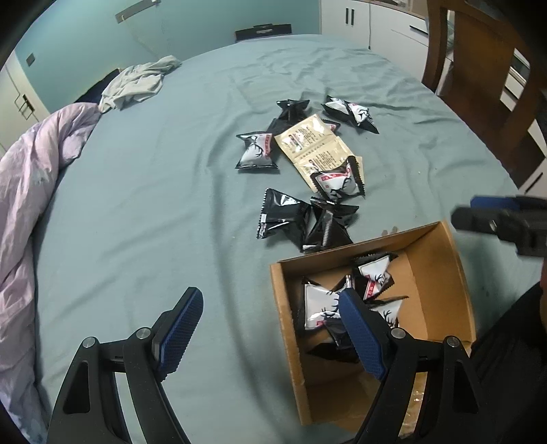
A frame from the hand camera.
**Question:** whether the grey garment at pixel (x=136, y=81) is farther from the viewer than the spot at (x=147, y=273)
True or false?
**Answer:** true

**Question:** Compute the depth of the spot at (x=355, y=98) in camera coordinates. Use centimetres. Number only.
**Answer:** 34.2

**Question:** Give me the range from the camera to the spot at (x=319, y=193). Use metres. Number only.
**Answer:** 0.259

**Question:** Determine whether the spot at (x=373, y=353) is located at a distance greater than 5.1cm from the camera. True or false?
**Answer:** true

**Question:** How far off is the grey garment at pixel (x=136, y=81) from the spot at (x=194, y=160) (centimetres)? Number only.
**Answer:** 51.1

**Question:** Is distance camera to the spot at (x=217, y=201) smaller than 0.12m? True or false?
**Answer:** false

